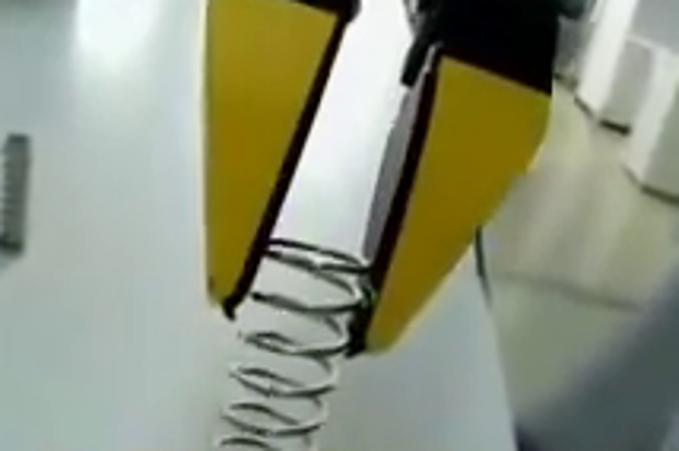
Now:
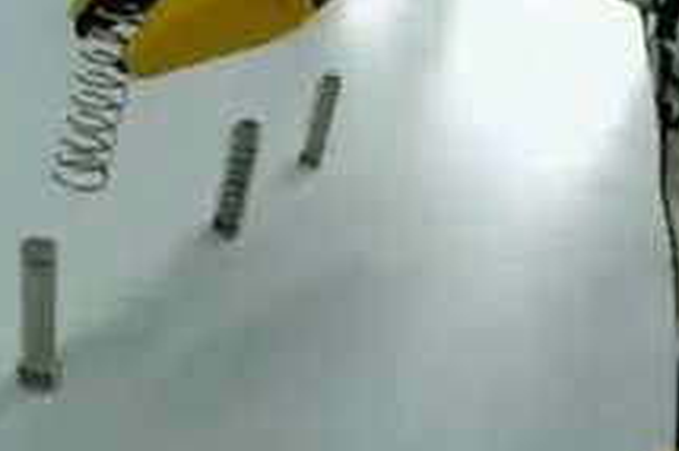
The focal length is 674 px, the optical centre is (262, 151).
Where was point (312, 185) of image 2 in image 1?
[11, 276]
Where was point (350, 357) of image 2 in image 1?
out of view
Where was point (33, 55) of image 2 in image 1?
out of view
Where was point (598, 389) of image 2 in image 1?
out of view
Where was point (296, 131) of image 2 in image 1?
out of view
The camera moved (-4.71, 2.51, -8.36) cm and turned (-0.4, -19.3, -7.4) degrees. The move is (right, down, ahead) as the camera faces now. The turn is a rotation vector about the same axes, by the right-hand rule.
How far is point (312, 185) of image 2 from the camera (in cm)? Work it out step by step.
Same point in image 1: (11, 276)
Lens distortion: too large to triangulate
Depth by eye ≈ 38.7 cm
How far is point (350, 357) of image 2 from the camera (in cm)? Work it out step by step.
Same point in image 1: out of view, so can't triangulate
Depth by eye ≈ 26.4 cm
